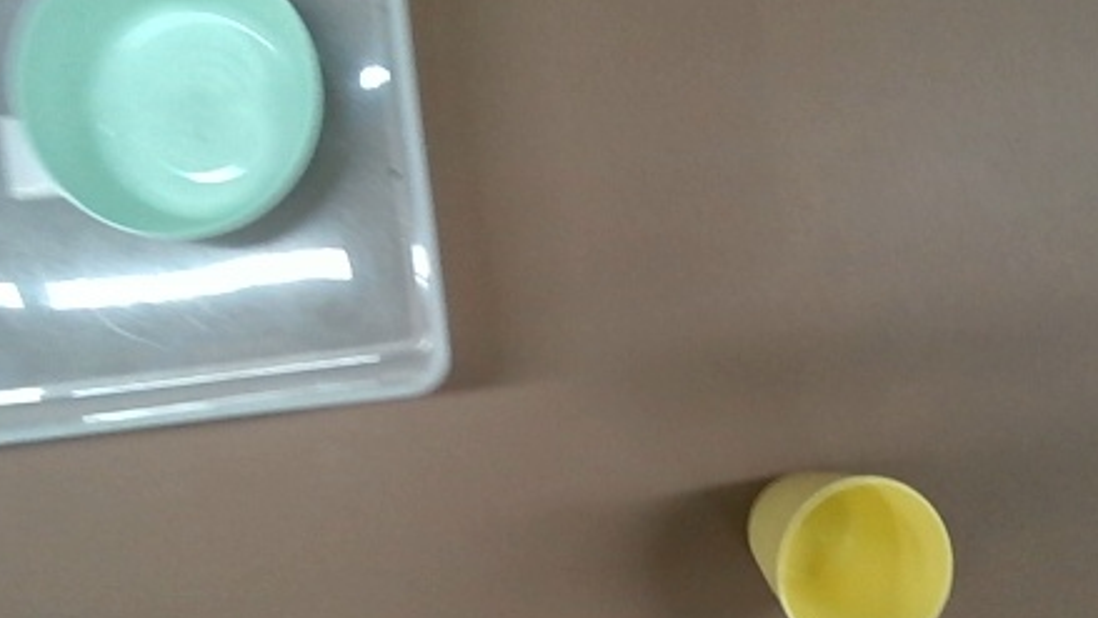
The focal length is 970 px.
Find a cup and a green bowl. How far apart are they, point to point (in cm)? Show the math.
Cup: at (854, 549), depth ≈ 47.4 cm
Green bowl: at (163, 78), depth ≈ 43.1 cm
Difference in the image plane ≈ 38.6 cm
Depth difference = 47.4 − 43.1 = 4.3 cm
Total distance = √(difference in the image plane² + depth difference²) = √(38.6² + 4.3²) = 38.8 cm
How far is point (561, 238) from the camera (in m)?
0.457
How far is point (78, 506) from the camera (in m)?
0.443
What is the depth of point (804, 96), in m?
0.465
